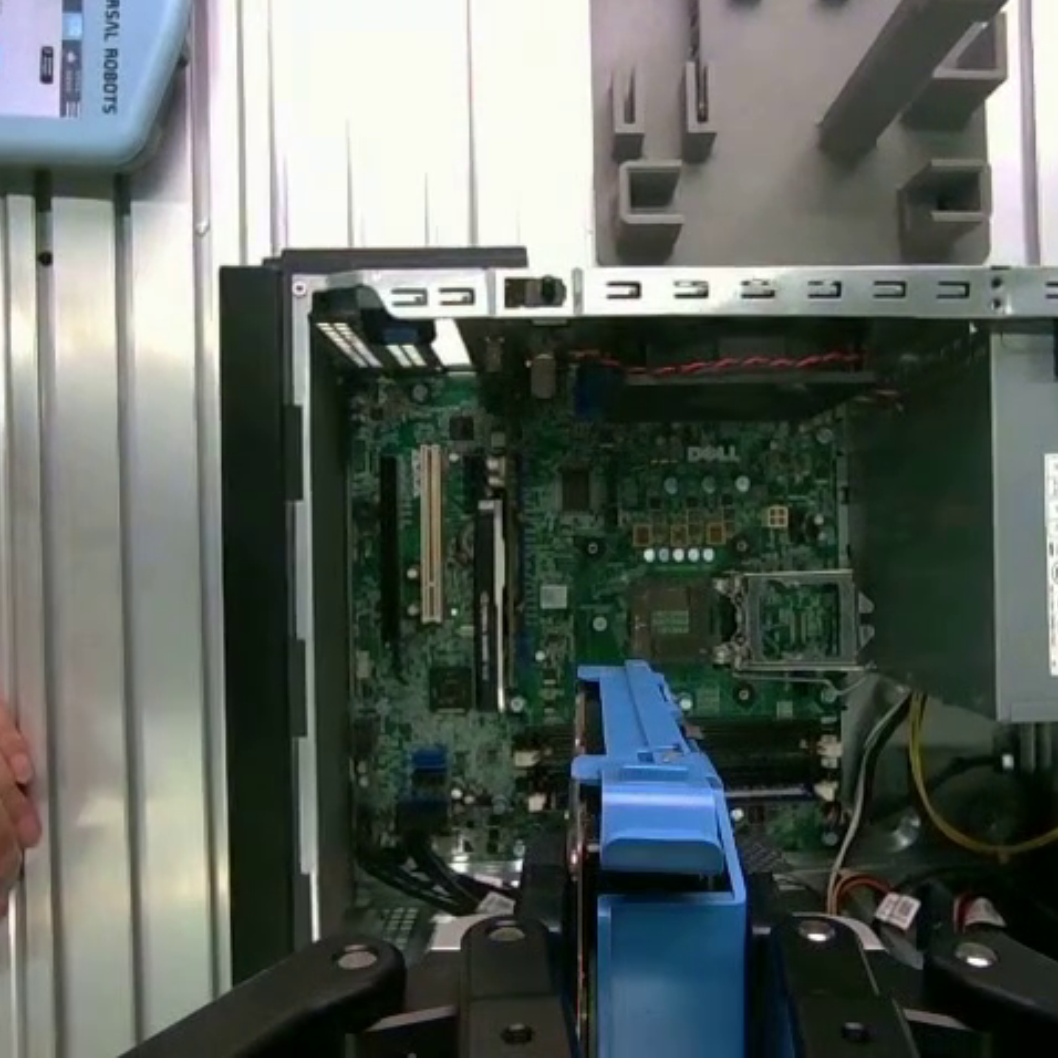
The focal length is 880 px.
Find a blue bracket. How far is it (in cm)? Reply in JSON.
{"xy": [669, 979], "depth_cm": 12.5}
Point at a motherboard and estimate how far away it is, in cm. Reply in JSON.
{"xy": [541, 538], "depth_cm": 43.7}
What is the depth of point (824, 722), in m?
0.438
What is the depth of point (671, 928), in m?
0.126
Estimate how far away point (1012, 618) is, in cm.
30.4
